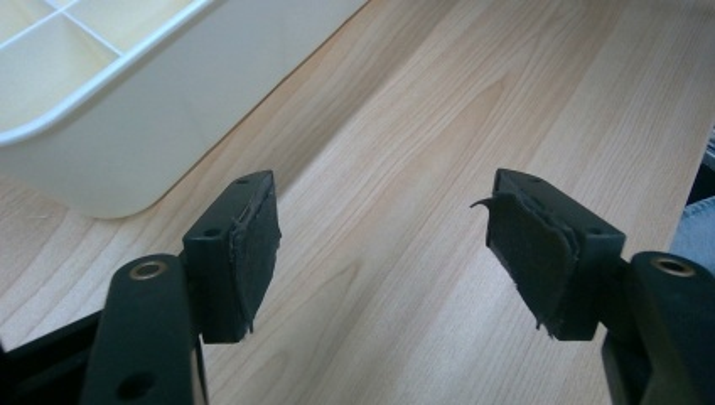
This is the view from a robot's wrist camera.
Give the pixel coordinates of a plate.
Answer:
Not found
Give the pixel coordinates of a wooden desk.
Answer:
x=439, y=127
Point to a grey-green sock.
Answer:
No grey-green sock in this image
Please report the distance between the lens and the spot at pixel x=473, y=171. No need to be exact. Spell it out.
Answer:
Nineteen centimetres
